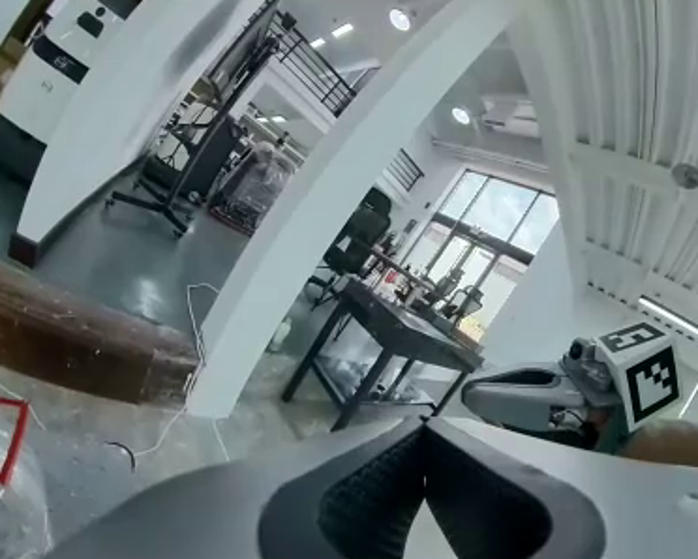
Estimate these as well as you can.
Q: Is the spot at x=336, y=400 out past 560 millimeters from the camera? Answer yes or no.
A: yes
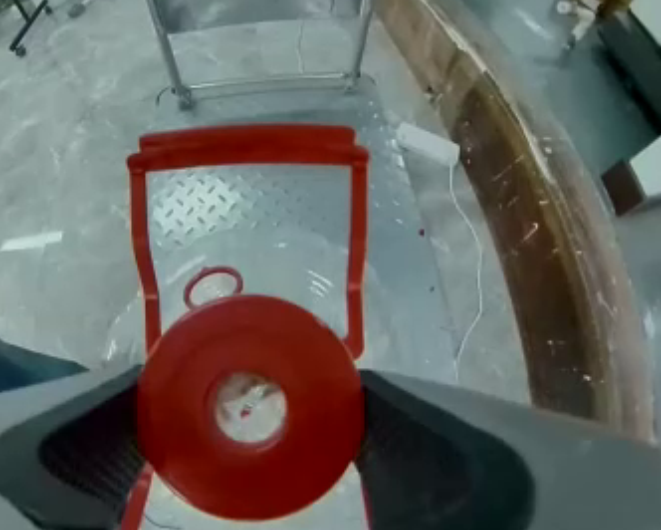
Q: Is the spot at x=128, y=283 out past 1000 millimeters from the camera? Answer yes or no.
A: no
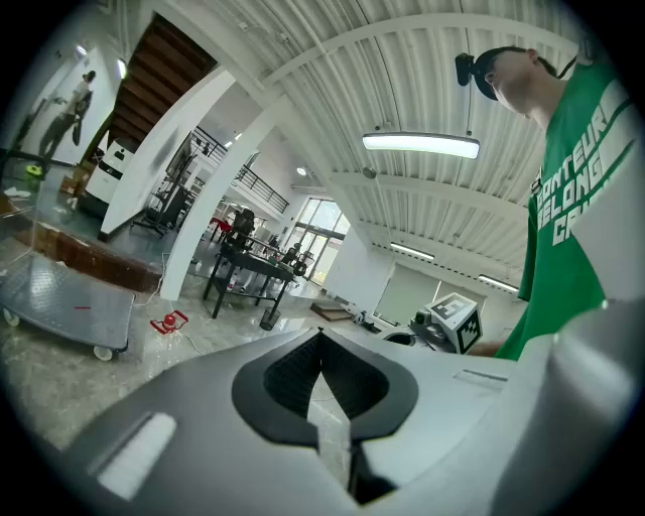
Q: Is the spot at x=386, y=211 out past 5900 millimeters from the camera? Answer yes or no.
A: no
